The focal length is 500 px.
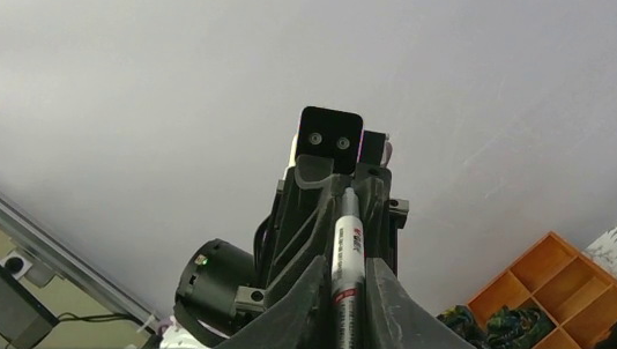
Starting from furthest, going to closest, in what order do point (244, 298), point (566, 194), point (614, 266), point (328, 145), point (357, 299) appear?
point (566, 194), point (614, 266), point (328, 145), point (244, 298), point (357, 299)

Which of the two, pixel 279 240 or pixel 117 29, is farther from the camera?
pixel 117 29

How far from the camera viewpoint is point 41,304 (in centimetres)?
64.0

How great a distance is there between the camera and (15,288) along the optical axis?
2.090 ft

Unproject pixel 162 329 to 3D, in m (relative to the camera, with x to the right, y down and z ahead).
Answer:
(-0.233, 0.250, 0.809)

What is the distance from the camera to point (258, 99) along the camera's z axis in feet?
2.350

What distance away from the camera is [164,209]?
76.7 cm

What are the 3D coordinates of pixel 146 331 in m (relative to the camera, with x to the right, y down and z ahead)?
(-0.256, 0.249, 0.801)

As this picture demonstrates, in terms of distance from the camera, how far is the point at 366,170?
0.297m

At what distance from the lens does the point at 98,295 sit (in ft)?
2.600

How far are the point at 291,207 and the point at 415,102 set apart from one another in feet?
1.596

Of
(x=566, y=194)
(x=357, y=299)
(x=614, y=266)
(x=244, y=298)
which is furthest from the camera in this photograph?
(x=566, y=194)

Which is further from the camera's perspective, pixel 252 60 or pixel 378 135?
pixel 252 60

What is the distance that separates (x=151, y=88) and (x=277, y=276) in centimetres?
55.8

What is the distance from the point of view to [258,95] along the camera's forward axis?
71.4 cm

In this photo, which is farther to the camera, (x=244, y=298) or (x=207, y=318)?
(x=207, y=318)

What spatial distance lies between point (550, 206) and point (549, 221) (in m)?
0.025

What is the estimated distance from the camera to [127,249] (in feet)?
2.584

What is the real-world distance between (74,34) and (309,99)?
0.321 meters

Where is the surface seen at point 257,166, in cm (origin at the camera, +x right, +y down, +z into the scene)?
(-7.3, -1.0, 74.3)

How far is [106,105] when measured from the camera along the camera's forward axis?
0.728 metres

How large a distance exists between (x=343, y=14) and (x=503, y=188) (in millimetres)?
347

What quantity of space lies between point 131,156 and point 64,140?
95 millimetres
